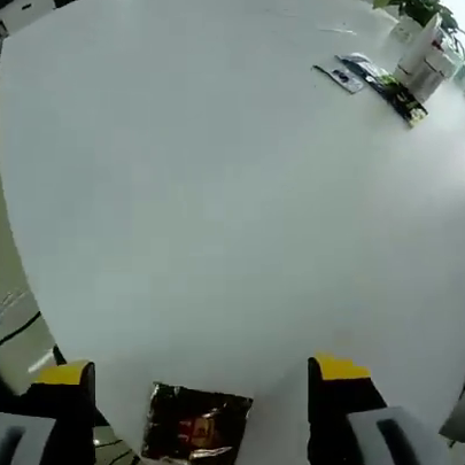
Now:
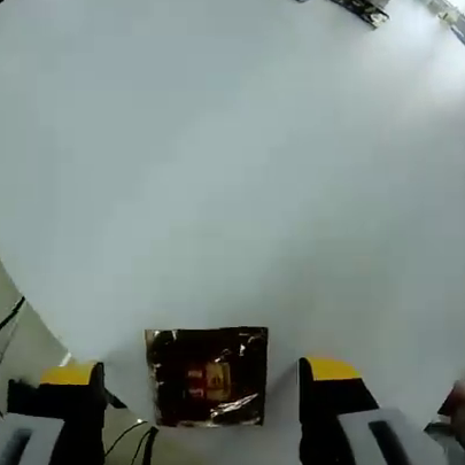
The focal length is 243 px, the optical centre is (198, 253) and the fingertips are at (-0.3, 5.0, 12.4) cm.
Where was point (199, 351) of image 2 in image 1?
[192, 406]
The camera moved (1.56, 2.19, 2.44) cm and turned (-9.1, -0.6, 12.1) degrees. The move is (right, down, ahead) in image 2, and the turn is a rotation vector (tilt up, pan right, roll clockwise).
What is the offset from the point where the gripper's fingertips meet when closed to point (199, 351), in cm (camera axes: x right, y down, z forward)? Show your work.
In image 1: (192, 406)
Lens distortion: too large to triangulate
Depth ≈ 12.2 cm
Right of the camera ≈ 0.1 cm
Down from the camera ≈ 5.2 cm
Offset = (right, down, depth) - fingertips = (0.1, 5.2, 12.2) - (-0.3, 5.0, 12.4) = (0.4, 0.2, -0.2) cm
If I closed now, would that point be between the fingertips? yes
